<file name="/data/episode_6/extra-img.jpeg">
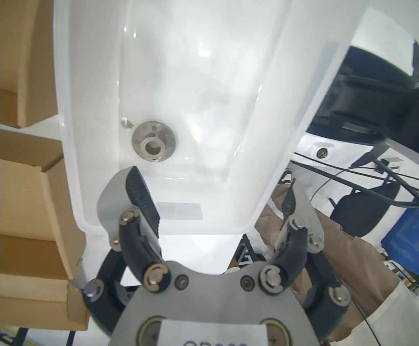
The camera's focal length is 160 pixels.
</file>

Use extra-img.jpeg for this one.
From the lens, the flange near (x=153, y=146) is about 21.0 cm away.
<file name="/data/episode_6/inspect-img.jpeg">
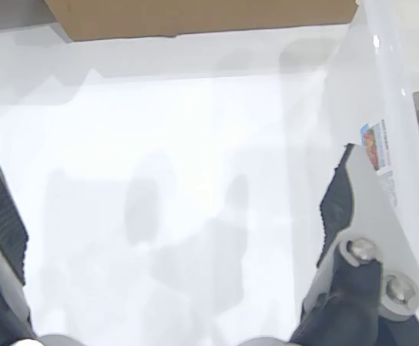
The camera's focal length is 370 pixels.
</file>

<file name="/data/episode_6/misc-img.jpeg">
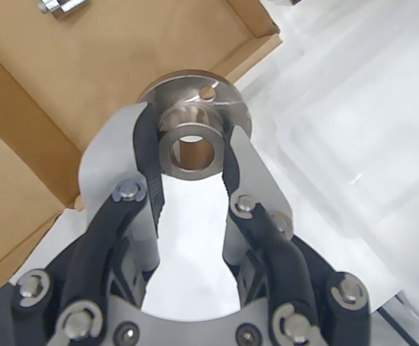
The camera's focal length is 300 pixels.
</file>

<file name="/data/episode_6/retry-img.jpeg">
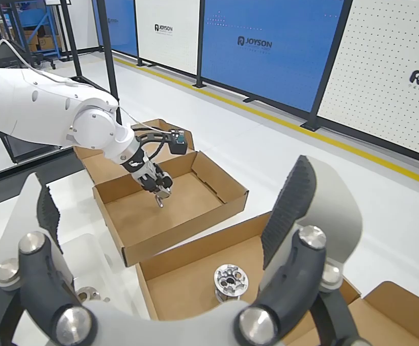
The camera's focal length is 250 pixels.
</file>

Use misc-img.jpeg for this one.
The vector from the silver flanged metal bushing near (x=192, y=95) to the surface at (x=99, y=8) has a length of 16.7 cm.
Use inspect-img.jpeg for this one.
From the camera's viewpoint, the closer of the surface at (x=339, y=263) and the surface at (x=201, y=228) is the surface at (x=339, y=263).
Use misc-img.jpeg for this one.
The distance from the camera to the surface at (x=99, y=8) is 23.2 cm.
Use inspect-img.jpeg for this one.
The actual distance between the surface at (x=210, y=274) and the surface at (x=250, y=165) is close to 6.9 cm.
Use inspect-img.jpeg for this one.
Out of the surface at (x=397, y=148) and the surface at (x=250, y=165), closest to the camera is the surface at (x=397, y=148).
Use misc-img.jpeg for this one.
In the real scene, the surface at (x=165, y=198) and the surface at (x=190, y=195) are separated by 2.6 cm, point to point.
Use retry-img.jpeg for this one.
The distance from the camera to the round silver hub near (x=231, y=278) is 47.2 cm.
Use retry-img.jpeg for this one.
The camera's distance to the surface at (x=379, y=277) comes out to 100.2 cm.
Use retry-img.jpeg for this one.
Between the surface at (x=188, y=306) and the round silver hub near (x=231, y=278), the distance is 8.8 cm.
